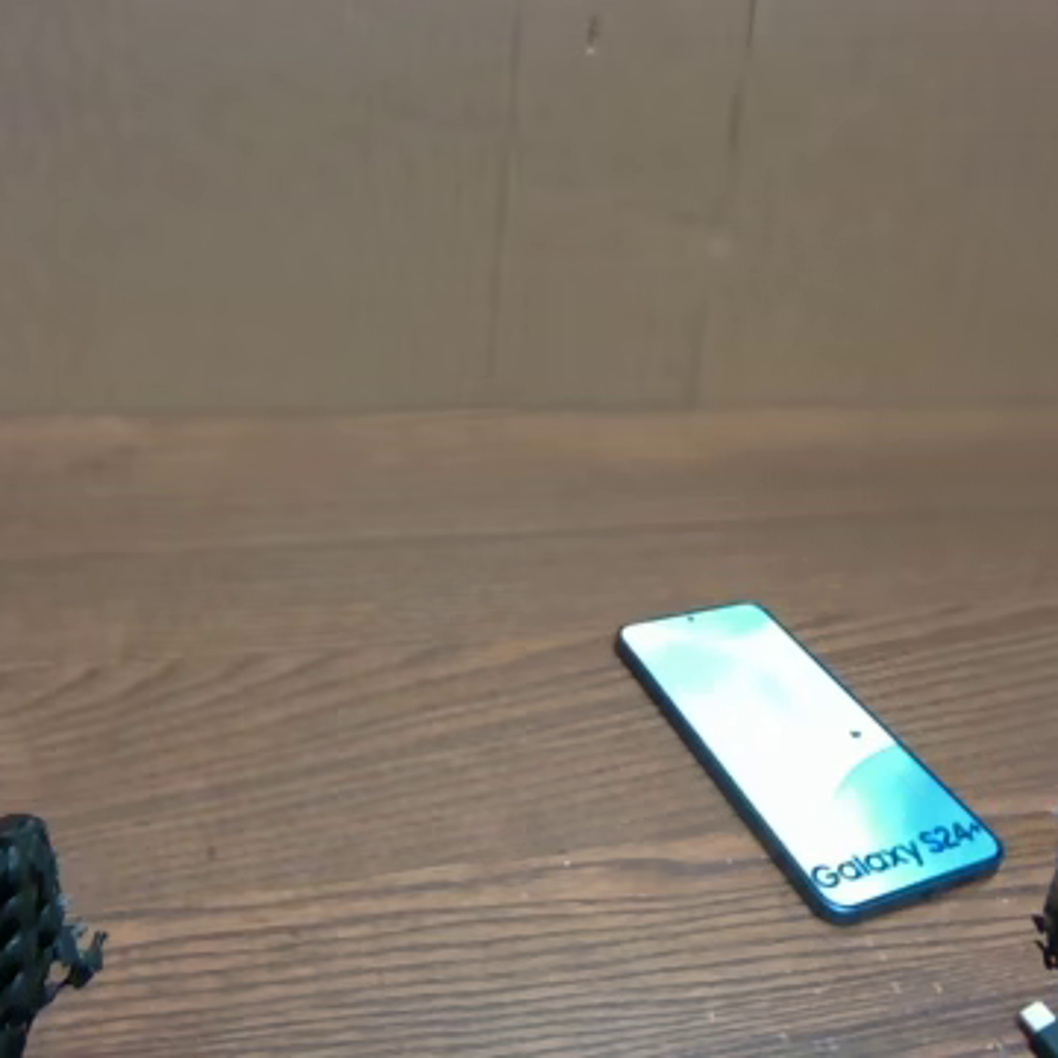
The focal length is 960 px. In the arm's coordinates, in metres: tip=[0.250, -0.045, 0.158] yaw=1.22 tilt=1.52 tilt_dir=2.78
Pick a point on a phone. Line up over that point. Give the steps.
Phone: at (874, 839)
Going straight down, the gripper lands: below the picture
Gap right in the picture ≈ 0.135 m
Gap up in the picture ≈ 0.163 m
Picture right, in the arm's axes = (cos(yaw), sin(yaw)) = (cos(1.22), sin(1.22)) = (0.344, 0.939)
Picture up, in the arm's axes = (-sin(yaw), cos(yaw)) = (-0.939, 0.344)
Move = gap right × picture right + gap up × picture up = 0.135 × (0.344, 0.939) + 0.163 × (-0.939, 0.344) = (-0.107, 0.183) m
Target = tip + move = (0.250, -0.045) + (-0.107, 0.183) = (0.143, 0.138) m
Length of the move = √((-0.107)² + 0.183²) = 0.212 m
Already lined up (within 0.02 m)? 0.212 ≥ 0.02, so no
